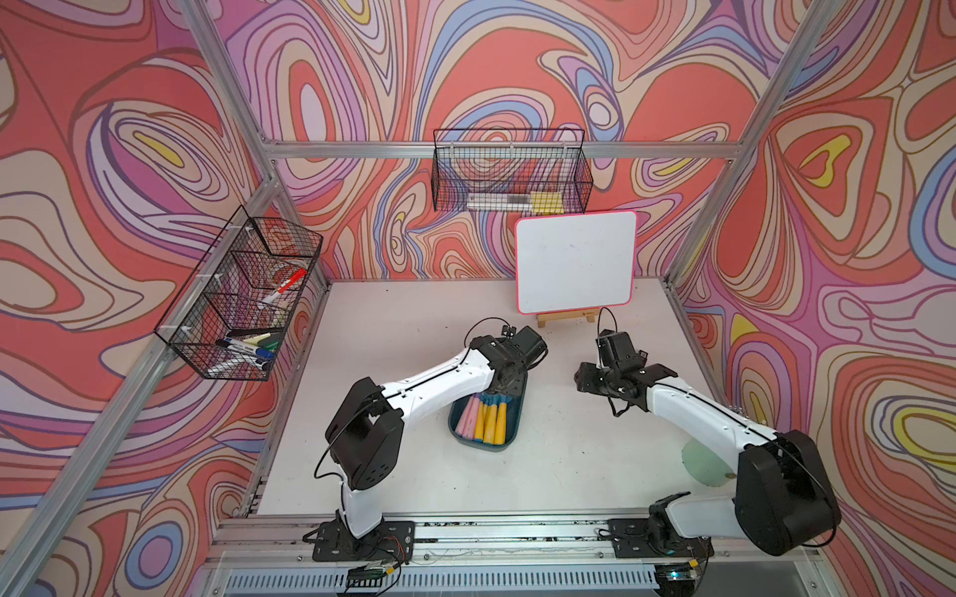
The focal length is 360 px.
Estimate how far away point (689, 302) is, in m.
1.185
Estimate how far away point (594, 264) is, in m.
1.051
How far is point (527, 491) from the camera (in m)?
0.820
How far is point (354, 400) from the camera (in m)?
0.487
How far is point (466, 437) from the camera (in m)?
0.823
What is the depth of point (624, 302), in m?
1.098
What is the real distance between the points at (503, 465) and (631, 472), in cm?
29.6
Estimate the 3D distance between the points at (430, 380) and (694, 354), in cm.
87.1
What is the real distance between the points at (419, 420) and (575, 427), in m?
0.534
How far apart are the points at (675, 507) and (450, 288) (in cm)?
86.0
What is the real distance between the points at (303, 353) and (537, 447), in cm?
73.6
